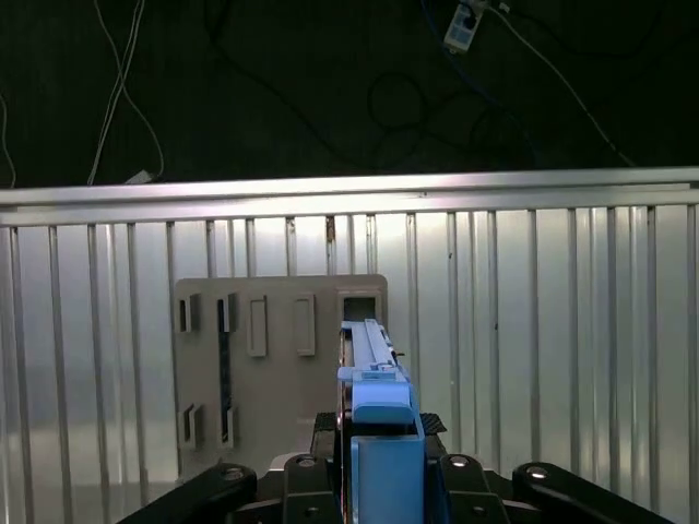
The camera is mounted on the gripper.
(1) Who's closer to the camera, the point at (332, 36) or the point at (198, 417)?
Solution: The point at (198, 417).
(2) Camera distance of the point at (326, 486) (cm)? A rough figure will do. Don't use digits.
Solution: Ten centimetres.
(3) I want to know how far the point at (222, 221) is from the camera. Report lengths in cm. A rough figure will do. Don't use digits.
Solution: Forty-three centimetres.
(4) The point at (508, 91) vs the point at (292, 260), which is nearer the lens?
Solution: The point at (292, 260).
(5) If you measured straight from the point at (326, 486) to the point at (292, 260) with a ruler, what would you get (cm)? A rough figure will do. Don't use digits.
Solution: Thirty-four centimetres.
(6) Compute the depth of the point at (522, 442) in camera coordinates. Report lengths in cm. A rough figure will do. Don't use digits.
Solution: Forty-three centimetres.
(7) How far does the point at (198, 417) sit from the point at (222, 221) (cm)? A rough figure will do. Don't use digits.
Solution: Nineteen centimetres.
